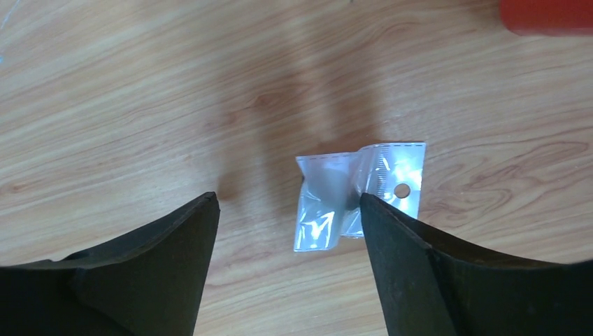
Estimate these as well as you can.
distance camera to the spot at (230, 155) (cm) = 14.8
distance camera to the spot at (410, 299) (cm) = 9.2
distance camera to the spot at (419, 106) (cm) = 13.5
